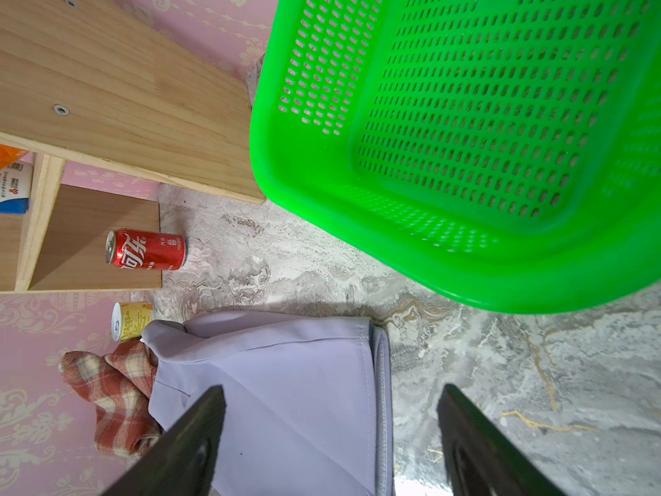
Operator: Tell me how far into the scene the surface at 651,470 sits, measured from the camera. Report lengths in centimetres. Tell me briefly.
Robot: The surface at 651,470 lies at roughly 14.7 cm from the camera.
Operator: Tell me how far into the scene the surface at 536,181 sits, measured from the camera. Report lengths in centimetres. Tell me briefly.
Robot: The surface at 536,181 lies at roughly 18.0 cm from the camera.
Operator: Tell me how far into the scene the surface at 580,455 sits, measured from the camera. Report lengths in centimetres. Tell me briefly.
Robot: The surface at 580,455 lies at roughly 16.5 cm from the camera.
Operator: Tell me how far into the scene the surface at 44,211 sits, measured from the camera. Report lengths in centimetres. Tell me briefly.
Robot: The surface at 44,211 lies at roughly 29.0 cm from the camera.
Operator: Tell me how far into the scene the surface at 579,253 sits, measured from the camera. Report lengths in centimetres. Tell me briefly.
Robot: The surface at 579,253 lies at roughly 10.2 cm from the camera.
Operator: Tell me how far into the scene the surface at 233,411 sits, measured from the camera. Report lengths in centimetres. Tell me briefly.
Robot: The surface at 233,411 lies at roughly 39.2 cm from the camera.
